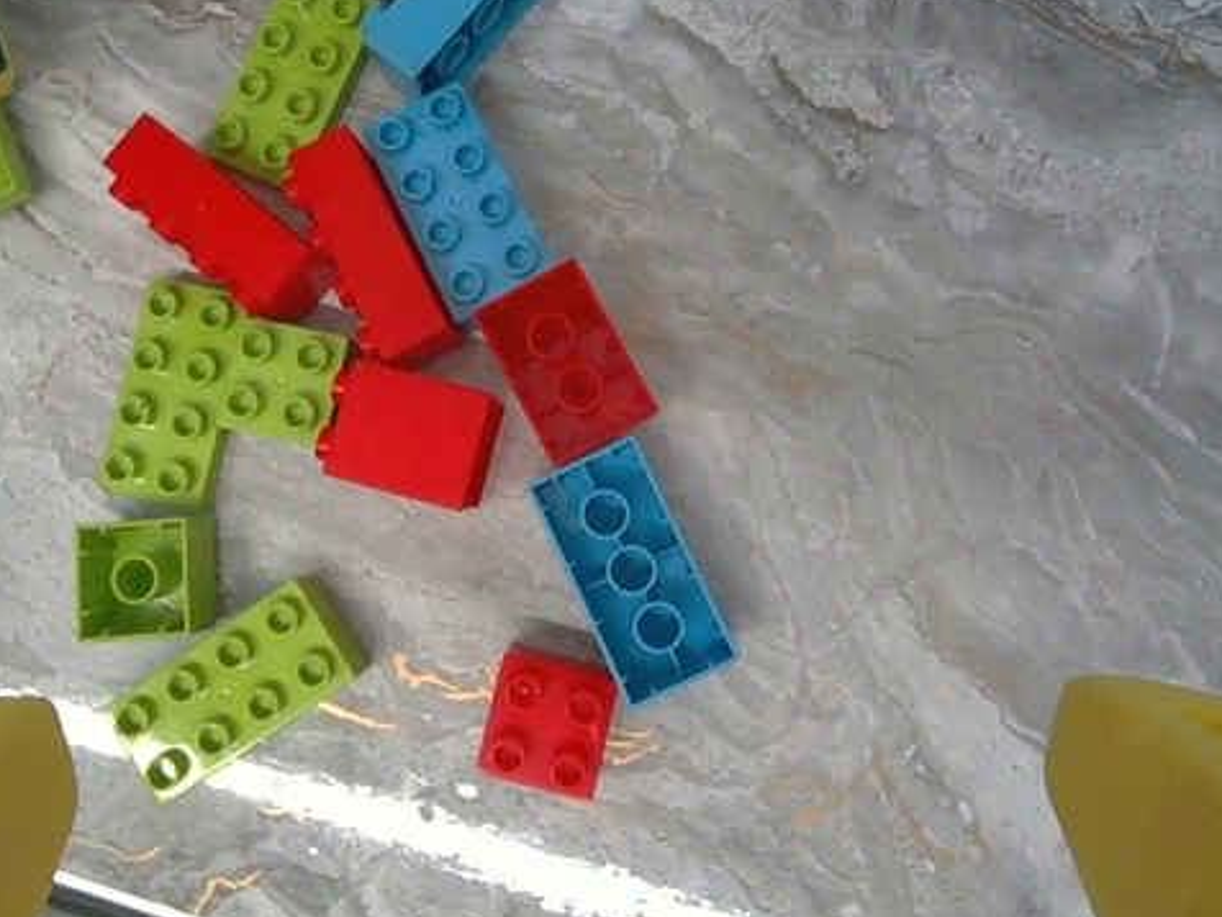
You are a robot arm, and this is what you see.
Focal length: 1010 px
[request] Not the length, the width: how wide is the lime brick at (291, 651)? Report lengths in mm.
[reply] 30 millimetres
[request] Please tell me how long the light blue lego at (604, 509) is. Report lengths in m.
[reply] 0.064 metres
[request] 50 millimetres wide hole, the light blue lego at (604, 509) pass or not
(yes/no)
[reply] yes
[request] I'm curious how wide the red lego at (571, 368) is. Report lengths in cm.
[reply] 3.2 centimetres
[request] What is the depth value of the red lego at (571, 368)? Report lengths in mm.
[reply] 269 millimetres
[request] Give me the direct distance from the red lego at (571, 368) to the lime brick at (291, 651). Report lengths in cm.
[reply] 10.6 centimetres
